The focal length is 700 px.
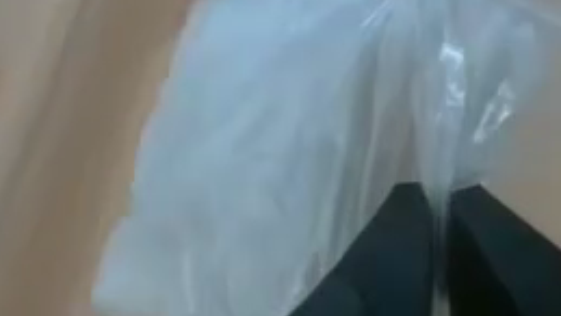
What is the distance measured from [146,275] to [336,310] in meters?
0.14

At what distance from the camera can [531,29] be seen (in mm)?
230

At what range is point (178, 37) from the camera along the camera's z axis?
9.87 inches

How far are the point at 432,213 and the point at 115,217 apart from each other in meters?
0.15

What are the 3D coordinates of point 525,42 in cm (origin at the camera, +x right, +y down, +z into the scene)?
(8.3, -3.9, 22.8)

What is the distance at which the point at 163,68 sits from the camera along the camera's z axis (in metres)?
0.25

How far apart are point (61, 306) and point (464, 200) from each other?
5.97 inches

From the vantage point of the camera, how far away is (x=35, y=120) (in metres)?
0.24

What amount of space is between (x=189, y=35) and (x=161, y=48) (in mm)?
11

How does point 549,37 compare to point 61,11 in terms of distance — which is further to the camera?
point 61,11

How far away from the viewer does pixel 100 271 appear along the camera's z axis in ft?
0.71

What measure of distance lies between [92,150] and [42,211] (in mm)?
23

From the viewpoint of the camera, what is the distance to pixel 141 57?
249mm

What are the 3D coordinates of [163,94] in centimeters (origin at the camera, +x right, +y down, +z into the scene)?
(-3.7, -2.1, 23.5)

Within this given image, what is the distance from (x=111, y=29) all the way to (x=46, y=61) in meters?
0.02

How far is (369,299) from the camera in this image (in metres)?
0.07

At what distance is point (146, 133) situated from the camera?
23.3cm

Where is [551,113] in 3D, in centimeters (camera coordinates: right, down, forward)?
(8.8, -1.4, 21.7)

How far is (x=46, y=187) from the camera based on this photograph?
23.2 cm
